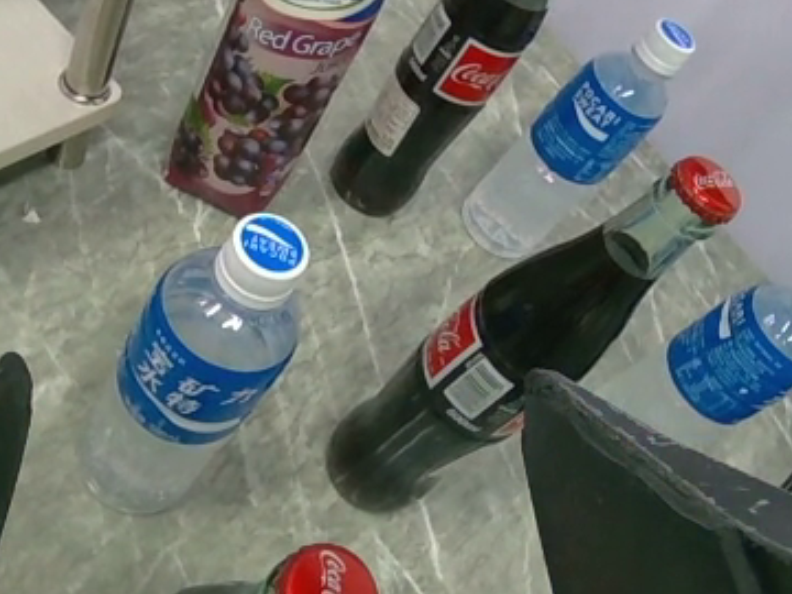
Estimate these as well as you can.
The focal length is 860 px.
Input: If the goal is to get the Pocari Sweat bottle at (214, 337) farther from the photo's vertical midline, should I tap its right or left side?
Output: right
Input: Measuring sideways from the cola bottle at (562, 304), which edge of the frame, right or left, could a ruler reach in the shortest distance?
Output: right
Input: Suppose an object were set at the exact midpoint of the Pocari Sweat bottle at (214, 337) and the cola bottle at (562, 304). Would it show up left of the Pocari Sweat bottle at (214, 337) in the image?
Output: no
